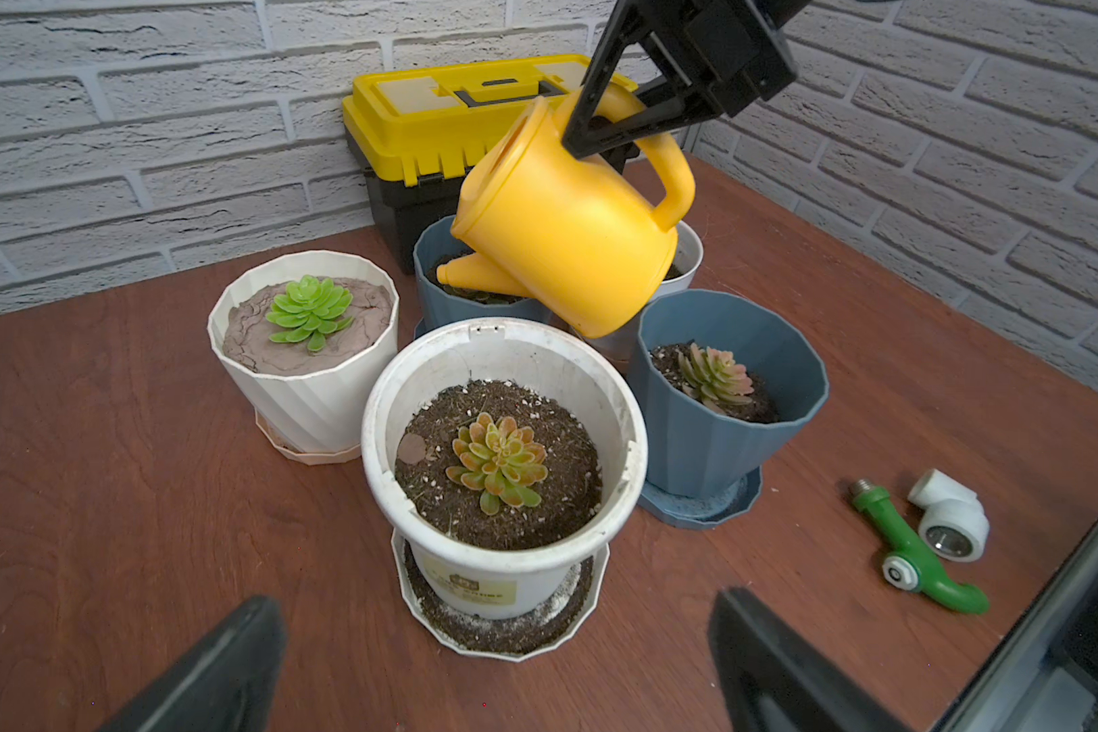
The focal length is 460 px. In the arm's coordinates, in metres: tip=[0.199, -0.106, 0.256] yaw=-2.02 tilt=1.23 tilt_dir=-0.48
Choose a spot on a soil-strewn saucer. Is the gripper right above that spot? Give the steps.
Soil-strewn saucer: pixel (492, 637)
Going straight down, the gripper lands: below the image
Error right in the image ≈ 0.014 m
Error up in the image ≈ 0.052 m
Image right, in the arm's axes = (cos(yaw), sin(yaw)) = (cos(-2.02), sin(-2.02)) = (-0.434, -0.901)
Image up, in the arm's axes = (-sin(yaw), cos(yaw)) = (0.901, -0.434)
Move = error right · image right + error up · image up = 0.014 · (-0.434, -0.901) + 0.052 · (0.901, -0.434) = (0.041, -0.035) m
Goal = tip + move = (0.199, -0.106) + (0.041, -0.035) = (0.240, -0.141) m
Distance to move = √(0.041² + (-0.035)²) = 0.054 m
Lined up (within 0.02 m)? 0.054 ≥ 0.02, so no
